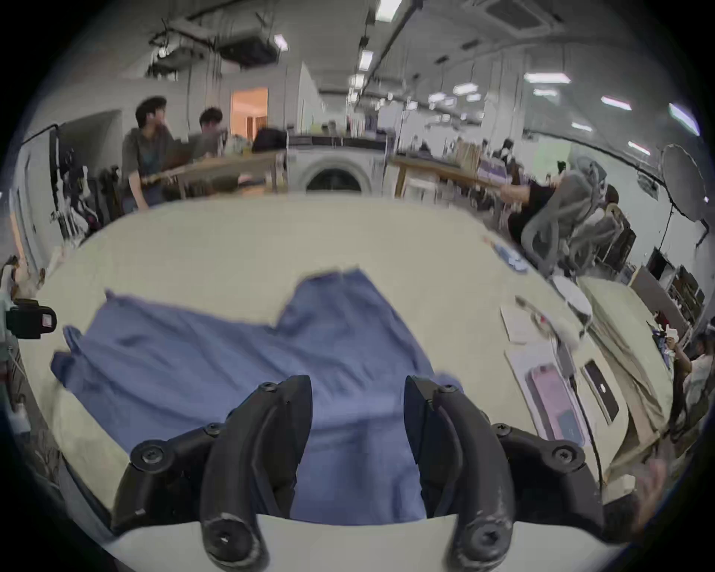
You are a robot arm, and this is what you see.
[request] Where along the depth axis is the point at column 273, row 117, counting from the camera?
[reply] approx. 4.163 m
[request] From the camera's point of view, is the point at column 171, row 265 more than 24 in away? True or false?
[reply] false
